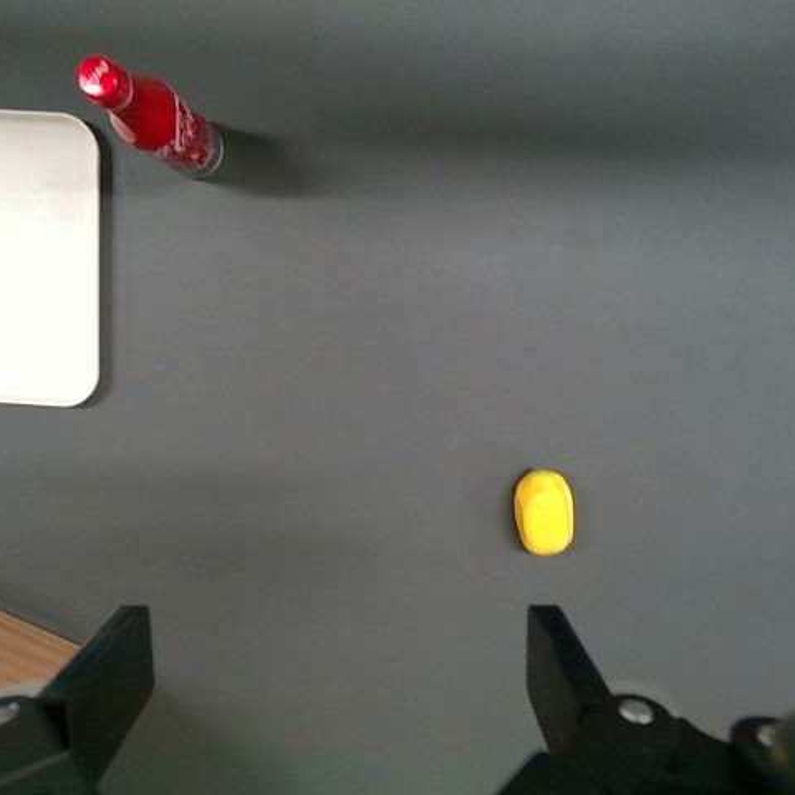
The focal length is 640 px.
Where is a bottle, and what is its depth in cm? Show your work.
Pixel: (153, 120)
Opposite edges: (126, 142), (171, 89)
Apparent size = √((171 − 126)² + (142 − 89)²) = 70 px
True size ≈ 5.1 cm
Distance from the camera = focal length × true size ÷ apparent size = 640 × 5.1 ÷ 70 = 46.6 cm
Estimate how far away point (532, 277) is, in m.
0.579
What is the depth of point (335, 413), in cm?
60.2
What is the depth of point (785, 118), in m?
0.553
